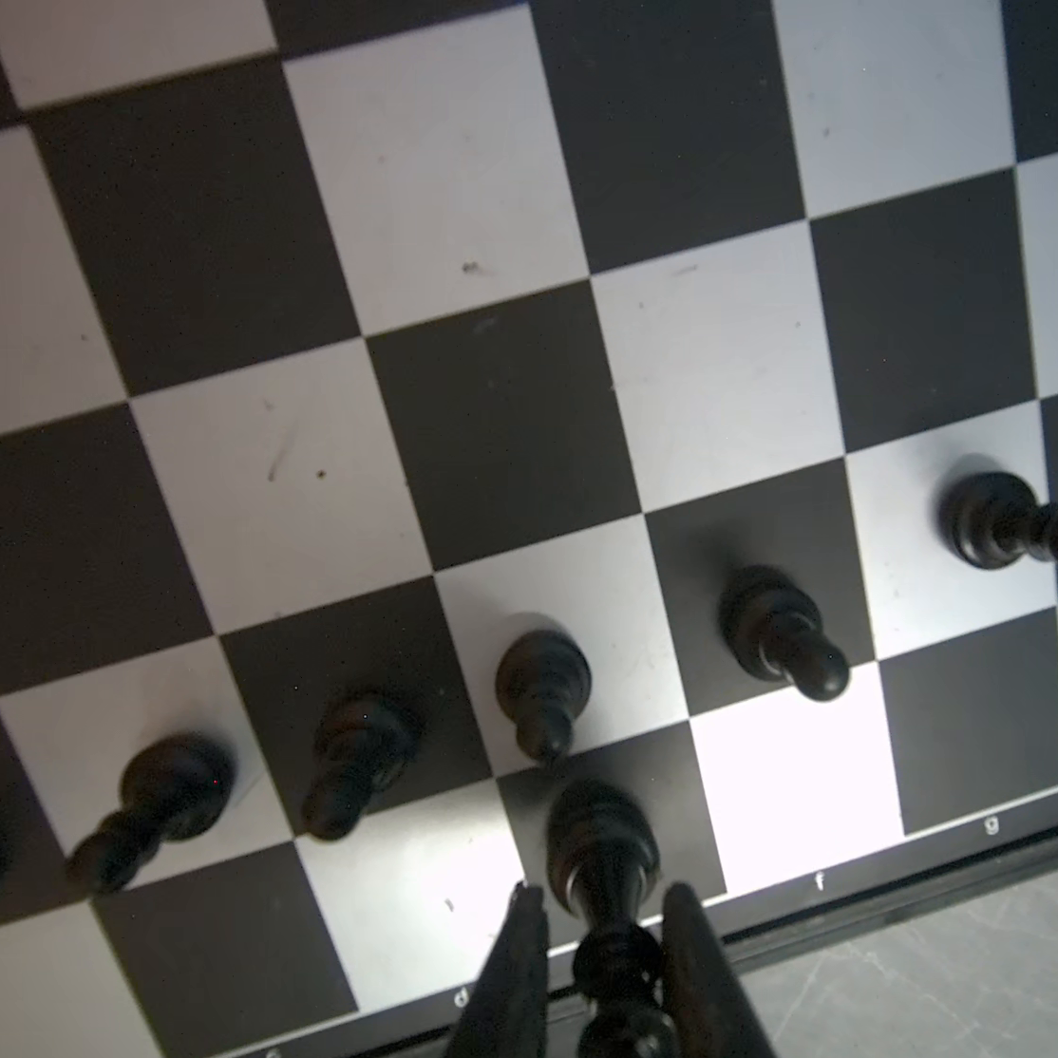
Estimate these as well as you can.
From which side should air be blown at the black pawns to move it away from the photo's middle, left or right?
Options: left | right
left
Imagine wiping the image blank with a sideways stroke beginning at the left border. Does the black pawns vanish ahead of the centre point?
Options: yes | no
no
